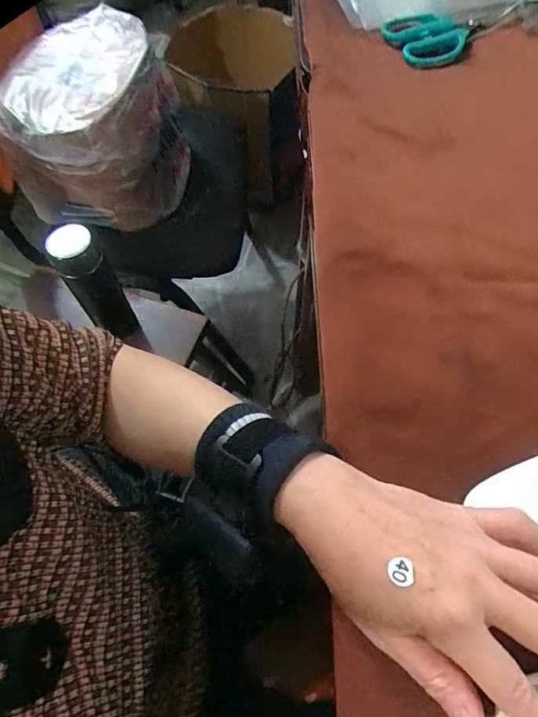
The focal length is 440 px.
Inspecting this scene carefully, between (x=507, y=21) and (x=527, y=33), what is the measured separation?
0.03m

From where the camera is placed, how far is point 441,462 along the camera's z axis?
27.5cm

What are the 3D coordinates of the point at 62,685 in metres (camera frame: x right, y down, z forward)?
(-0.117, 0.186, 0.246)

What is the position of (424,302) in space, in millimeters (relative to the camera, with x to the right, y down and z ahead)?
(116, -42, 332)

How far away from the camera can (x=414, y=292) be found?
0.34m

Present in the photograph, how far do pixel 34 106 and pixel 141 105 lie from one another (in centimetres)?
17.6

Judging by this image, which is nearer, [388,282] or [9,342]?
[9,342]

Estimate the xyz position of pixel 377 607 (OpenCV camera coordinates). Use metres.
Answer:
(0.052, 0.120, 0.213)

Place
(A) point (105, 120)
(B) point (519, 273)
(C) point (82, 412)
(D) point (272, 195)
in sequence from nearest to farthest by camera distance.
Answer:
(C) point (82, 412), (B) point (519, 273), (A) point (105, 120), (D) point (272, 195)

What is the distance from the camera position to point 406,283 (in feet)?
1.11

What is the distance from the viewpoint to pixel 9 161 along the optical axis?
783 millimetres

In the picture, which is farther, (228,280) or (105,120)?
(228,280)

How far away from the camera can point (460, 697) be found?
0.676 ft

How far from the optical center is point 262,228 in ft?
4.13

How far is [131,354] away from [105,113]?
0.53 meters

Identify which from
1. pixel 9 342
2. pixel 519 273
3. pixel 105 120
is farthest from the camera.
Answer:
pixel 105 120

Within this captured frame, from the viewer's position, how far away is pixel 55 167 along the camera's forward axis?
2.455ft

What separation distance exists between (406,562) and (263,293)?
3.896 feet

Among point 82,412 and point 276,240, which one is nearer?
point 82,412

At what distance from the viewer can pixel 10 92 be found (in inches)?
28.52

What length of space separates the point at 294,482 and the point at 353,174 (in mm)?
263

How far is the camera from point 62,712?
9.33 inches

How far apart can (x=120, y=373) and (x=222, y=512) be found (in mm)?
128
